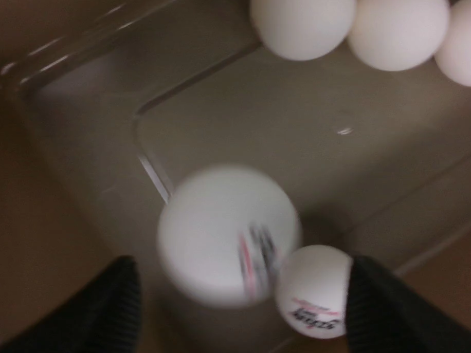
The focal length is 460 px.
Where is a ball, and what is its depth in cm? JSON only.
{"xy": [398, 31], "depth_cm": 17.8}
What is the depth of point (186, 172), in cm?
20.2
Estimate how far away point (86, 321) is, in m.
0.084
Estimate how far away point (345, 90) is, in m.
0.215
